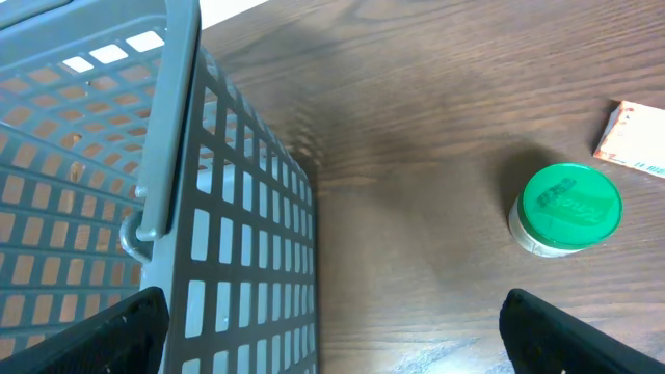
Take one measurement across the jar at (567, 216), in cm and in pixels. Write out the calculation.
True size ~ 6.5 cm
Edges: (543, 168), (583, 248)
Size in pixels = sqrt((583 - 543)**2 + (248 - 168)**2) = 89 px
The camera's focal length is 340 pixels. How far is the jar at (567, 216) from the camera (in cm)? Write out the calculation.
Depth = focal length * true size / size in pixels = 340 * 6.5 / 89 = 24.8 cm
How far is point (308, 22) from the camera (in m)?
0.503
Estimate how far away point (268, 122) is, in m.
0.474
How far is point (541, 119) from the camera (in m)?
0.357
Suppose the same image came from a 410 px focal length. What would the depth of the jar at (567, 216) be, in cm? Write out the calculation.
Depth = focal length * true size / size in pixels = 410 * 6.5 / 89 = 29.9 cm
